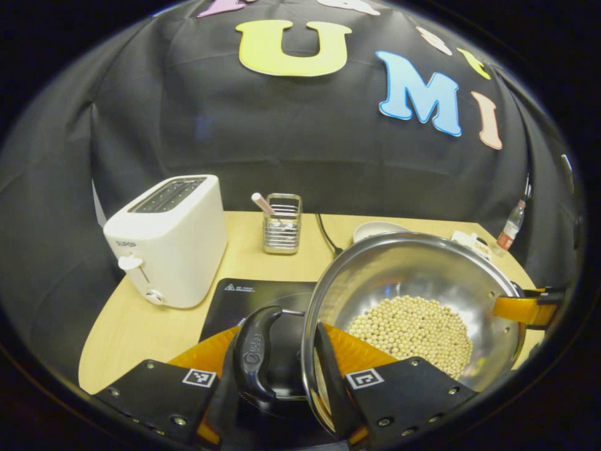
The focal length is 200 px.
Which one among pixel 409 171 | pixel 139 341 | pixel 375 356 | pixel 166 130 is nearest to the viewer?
pixel 375 356

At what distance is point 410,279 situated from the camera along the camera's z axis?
0.757 feet

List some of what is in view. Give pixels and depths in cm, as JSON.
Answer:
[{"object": "induction cooktop", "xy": [252, 300], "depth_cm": 24.6}]

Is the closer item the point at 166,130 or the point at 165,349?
the point at 165,349

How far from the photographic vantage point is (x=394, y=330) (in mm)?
184

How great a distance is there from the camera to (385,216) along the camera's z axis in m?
0.671

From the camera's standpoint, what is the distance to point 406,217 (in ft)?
2.215

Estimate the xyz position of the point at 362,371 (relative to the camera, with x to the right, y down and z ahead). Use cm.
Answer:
(3.1, 7.7, 6.7)

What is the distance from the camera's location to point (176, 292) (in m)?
0.230

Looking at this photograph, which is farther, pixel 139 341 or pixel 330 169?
pixel 330 169

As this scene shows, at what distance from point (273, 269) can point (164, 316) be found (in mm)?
232

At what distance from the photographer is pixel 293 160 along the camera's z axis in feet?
1.778

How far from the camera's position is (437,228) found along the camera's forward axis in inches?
23.02

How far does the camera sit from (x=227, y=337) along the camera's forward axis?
10.5 cm

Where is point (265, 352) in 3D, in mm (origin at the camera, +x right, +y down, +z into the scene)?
(-19, 83, 92)

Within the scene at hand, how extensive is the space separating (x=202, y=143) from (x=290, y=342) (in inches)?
22.17

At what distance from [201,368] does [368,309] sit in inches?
7.78

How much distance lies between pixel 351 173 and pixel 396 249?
42.0 centimetres
